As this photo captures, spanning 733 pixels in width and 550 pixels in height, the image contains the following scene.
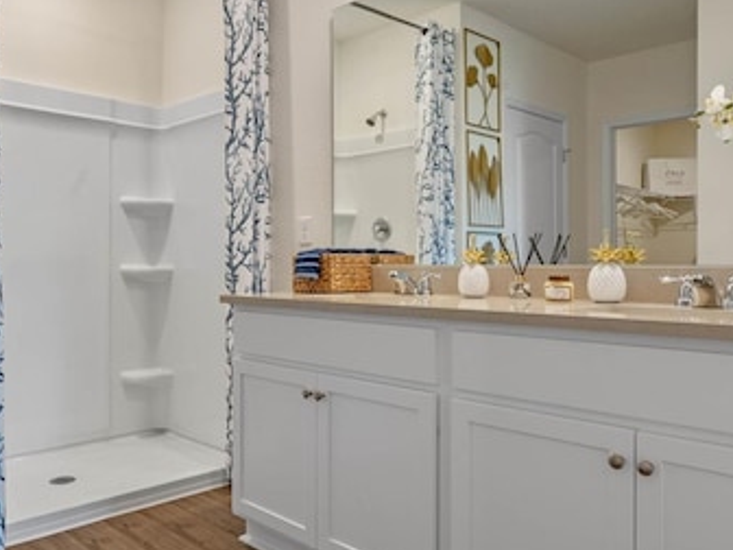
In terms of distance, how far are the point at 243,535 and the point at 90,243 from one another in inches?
72.0

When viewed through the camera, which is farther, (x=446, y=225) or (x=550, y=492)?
(x=446, y=225)

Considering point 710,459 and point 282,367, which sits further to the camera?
point 282,367

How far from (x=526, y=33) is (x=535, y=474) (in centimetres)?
142

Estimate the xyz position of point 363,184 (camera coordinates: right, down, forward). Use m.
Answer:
(-0.02, -0.37, 2.71)

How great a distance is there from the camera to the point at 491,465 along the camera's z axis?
1652mm

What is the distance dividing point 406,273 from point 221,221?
4.06 feet

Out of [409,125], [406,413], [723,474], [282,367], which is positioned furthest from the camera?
[409,125]

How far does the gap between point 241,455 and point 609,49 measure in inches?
69.4

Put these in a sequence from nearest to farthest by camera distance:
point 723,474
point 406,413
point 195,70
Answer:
point 723,474 < point 406,413 < point 195,70

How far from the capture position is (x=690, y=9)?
6.31 ft

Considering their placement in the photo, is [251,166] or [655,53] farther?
[251,166]

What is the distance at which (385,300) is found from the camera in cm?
208

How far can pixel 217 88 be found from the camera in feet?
11.0

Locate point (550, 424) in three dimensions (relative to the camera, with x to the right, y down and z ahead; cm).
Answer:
(40, 33, 155)

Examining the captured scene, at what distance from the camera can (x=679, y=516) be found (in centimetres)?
138

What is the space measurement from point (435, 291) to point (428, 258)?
0.13m

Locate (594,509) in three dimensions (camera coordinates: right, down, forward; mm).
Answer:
(475, 496, 1483)

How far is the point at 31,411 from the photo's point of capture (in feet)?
10.6

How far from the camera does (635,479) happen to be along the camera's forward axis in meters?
1.43

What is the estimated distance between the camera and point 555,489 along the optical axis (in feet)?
5.06

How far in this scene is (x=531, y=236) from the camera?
7.30 ft

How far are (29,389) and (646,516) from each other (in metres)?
2.87
